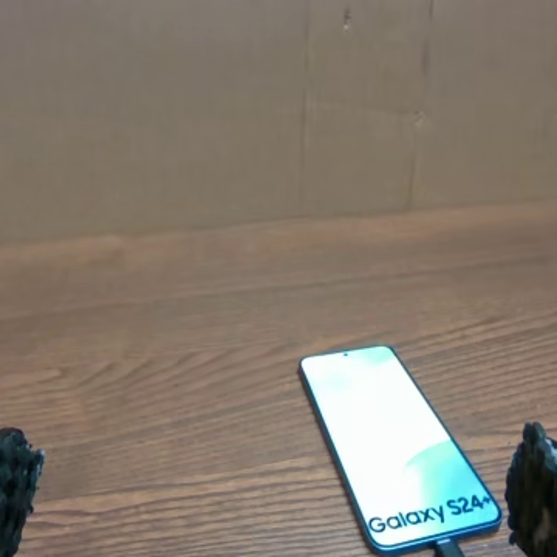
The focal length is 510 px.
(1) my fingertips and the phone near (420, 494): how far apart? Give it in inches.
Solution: Around 8.4 in to the phone near (420, 494).
